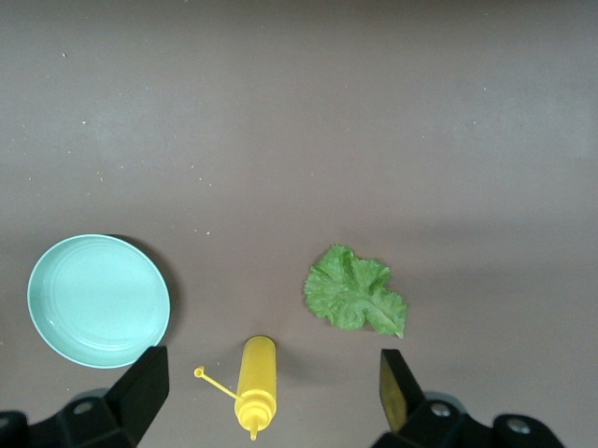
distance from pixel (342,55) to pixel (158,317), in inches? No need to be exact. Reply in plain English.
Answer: The 3D distance between pixel (342,55) and pixel (158,317) comes to 18 in.
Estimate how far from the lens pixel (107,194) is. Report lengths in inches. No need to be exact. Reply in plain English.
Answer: Along the camera's viewing axis, pixel (107,194) is 20 in out.
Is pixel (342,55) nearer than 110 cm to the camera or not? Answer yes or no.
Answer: yes
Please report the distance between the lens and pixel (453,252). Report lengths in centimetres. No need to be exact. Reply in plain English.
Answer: The distance between the lens and pixel (453,252) is 53 cm.
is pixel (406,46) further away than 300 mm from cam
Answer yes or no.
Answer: yes
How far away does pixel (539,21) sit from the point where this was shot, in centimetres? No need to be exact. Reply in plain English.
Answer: Pixel (539,21) has a depth from the camera of 48 cm.
